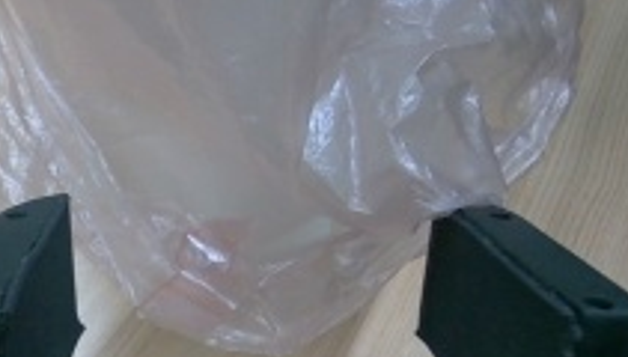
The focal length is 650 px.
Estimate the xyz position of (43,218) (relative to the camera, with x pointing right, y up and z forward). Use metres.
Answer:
(-0.041, -0.006, 0.094)

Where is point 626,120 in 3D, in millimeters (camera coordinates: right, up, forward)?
(116, 21, 272)

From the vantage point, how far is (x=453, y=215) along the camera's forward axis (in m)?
0.101

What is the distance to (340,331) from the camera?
0.636 feet

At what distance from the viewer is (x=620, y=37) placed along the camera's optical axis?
313mm

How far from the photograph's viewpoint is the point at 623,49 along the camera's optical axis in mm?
307

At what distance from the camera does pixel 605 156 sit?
0.842 ft

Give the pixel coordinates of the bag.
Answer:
[269,281]

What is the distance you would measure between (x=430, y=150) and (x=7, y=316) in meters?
0.063

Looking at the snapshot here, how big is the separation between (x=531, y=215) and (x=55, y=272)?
0.587ft

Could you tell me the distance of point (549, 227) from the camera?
0.754 feet

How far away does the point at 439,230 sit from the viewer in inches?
4.13

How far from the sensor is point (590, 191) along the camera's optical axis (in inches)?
9.57

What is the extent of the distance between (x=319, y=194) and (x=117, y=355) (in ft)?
0.365
